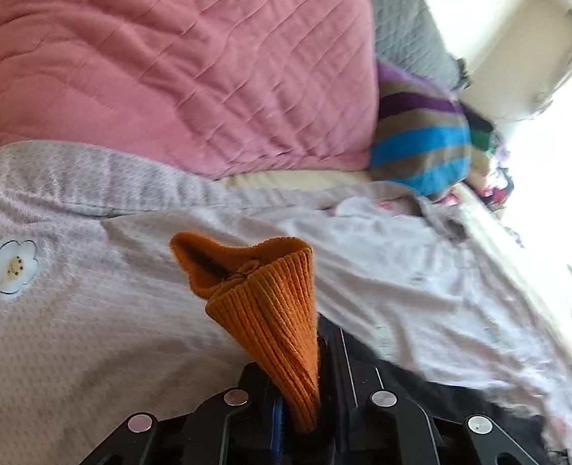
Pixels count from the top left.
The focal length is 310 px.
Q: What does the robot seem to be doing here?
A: handling fabric on a bed
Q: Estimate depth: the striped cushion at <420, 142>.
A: Close to 620 mm.
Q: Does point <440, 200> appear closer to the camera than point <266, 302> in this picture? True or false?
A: false
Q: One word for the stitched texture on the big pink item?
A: Quilted
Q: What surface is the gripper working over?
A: It's over a rumpled, pale printed fabric, apparently bedding.
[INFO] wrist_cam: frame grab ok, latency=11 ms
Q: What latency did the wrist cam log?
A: The wrist cam logged a latency of 11 ms.
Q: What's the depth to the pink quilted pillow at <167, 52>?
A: Maybe 229 mm.
